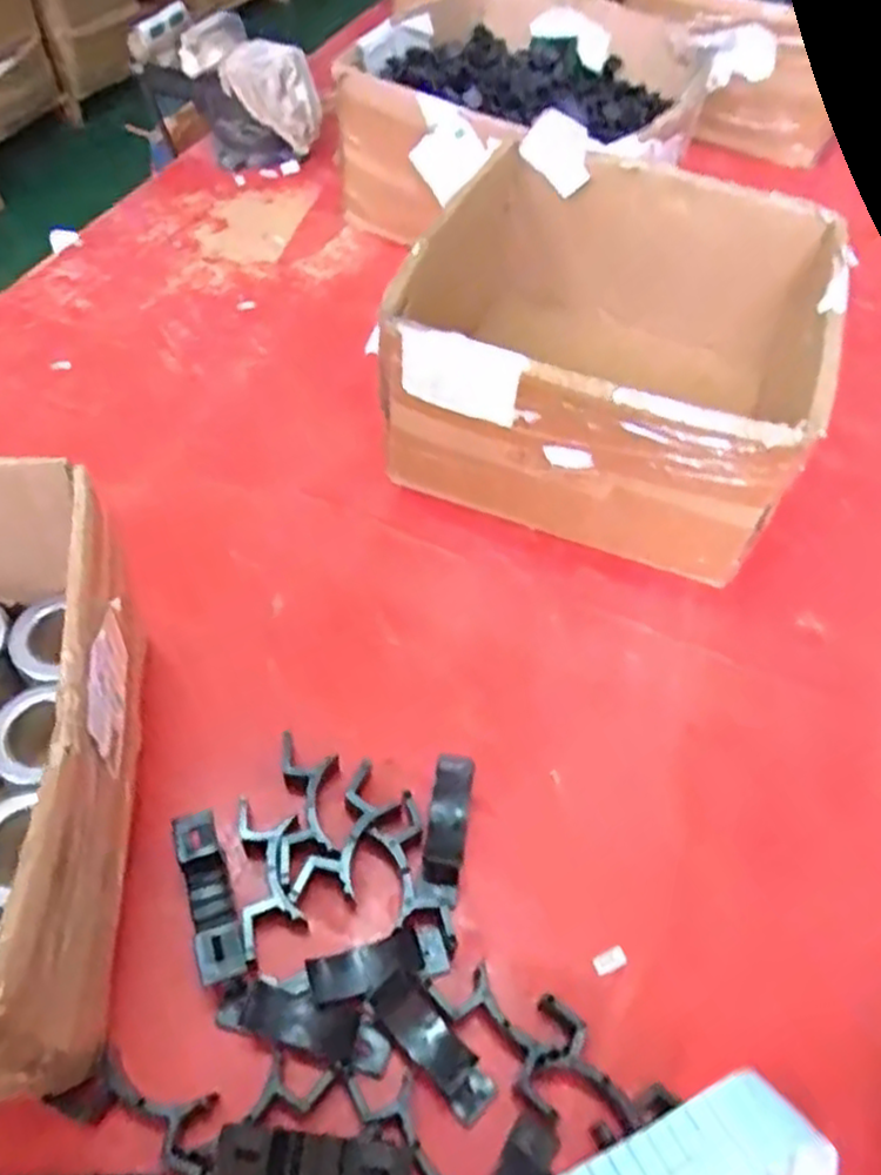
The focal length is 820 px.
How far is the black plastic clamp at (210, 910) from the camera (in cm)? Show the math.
Edges: (190, 814), (224, 986)
Real span ≈ 10.7 cm
Span in the image = √((224 - 190)² + (986 - 814)²) = 175 px
Distance from the camera = focal length · real span / span in the image = 820 · 10.7 / 175 = 50.1 cm
